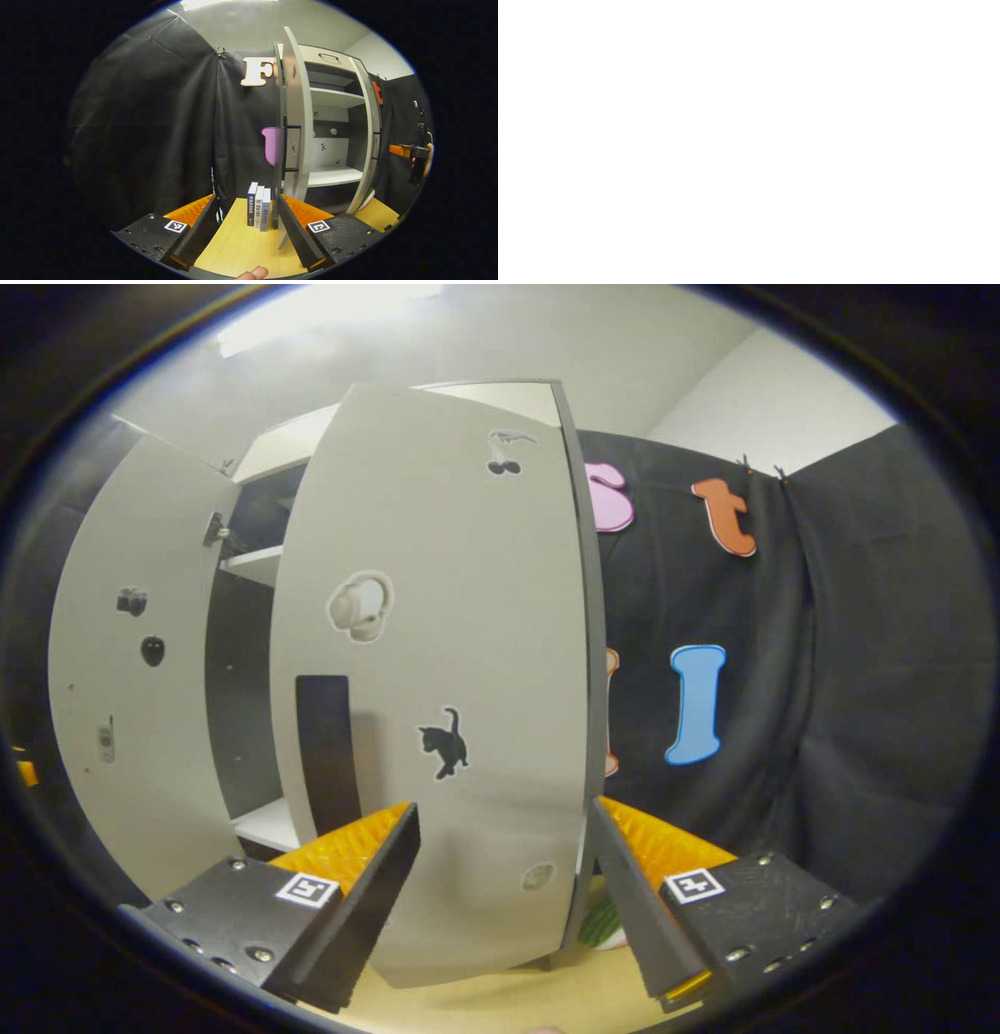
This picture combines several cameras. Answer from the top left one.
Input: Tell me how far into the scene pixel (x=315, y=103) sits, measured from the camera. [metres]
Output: Pixel (x=315, y=103) sits about 0.619 m away.
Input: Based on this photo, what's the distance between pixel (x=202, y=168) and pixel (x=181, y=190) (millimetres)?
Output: 206 mm or so.
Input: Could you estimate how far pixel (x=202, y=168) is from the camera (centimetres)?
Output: 66.3 cm.
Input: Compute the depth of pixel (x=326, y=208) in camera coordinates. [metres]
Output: The depth is 0.452 m.
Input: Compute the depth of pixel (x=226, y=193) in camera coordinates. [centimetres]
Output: That's 82.8 cm.
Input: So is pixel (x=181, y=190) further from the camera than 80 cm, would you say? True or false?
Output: False.
